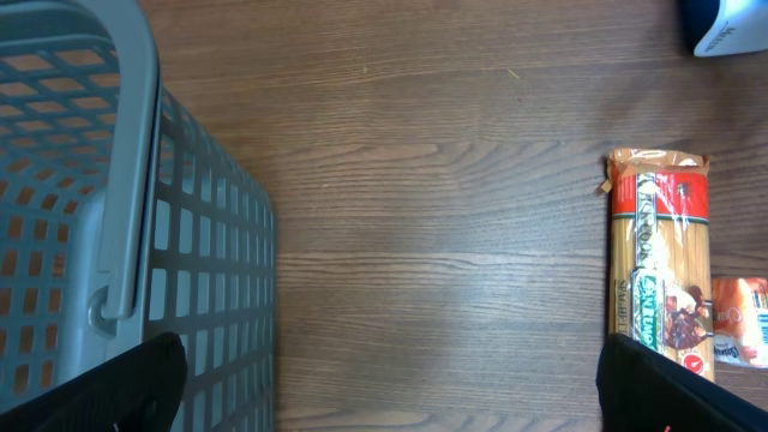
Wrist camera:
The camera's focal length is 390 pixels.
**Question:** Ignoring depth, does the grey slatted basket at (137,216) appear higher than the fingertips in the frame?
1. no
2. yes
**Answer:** 2.

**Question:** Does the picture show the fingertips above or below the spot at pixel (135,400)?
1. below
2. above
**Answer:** 2.

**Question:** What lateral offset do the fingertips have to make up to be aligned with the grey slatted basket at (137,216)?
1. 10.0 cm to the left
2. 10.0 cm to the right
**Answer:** 1.

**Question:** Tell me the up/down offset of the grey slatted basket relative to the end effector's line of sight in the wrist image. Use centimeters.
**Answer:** 0.4 cm up.

